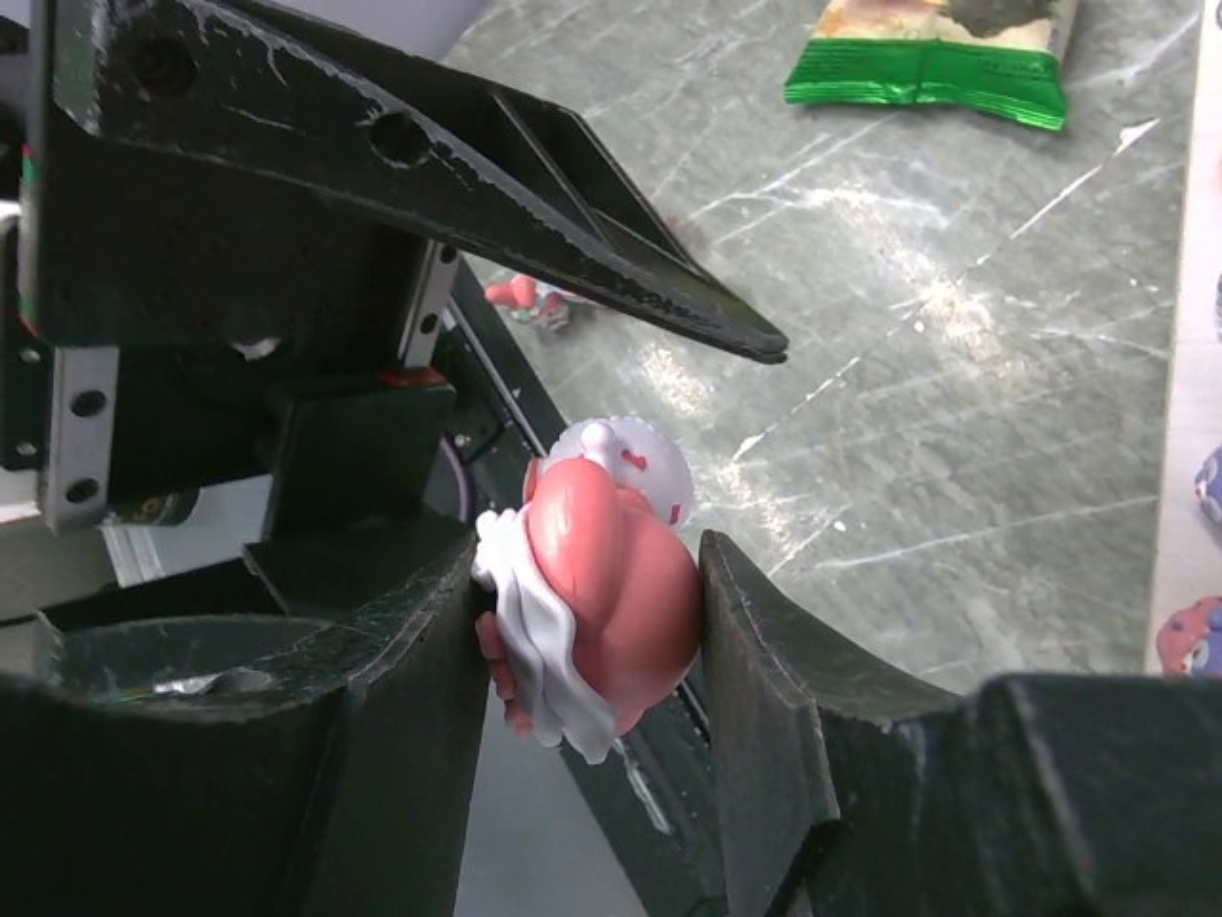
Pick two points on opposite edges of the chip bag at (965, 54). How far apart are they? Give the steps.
Real size ≈ 15.4 cm
Edge pixels: (811, 39), (1060, 64)
Apparent size = sqrt((1060 - 811)^2 + (64 - 39)^2) = 250 px
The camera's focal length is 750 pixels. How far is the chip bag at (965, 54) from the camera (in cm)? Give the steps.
Depth = focal length * real size / apparent size = 750 * 15.4 / 250 = 46.2 cm
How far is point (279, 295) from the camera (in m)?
0.15
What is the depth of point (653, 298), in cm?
14.0
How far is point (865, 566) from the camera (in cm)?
50.1
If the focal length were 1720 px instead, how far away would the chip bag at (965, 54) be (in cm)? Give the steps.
Depth = focal length * real size / apparent size = 1720 * 15.4 / 250 = 106.0 cm
